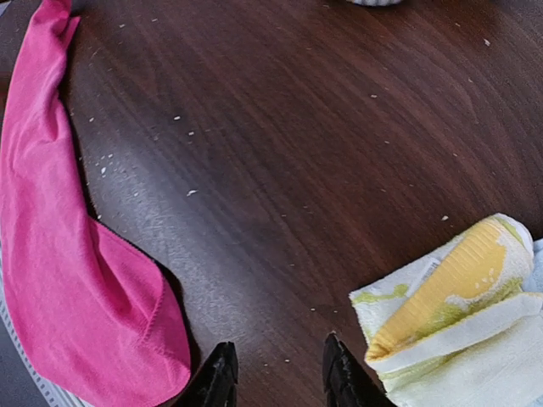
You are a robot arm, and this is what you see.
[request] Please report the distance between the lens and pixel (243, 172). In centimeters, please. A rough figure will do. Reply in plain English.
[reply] Pixel (243, 172) appears at a camera distance of 22 centimeters.
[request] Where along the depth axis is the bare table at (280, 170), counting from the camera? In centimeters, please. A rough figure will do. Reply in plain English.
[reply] Relative to the camera, the bare table at (280, 170) sits at a depth of 21 centimeters.
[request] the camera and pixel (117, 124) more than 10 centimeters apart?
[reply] yes
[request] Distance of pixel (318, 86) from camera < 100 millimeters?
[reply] no
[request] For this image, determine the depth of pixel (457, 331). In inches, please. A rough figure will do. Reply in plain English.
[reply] From the viewpoint of this photo, pixel (457, 331) is 5 inches away.
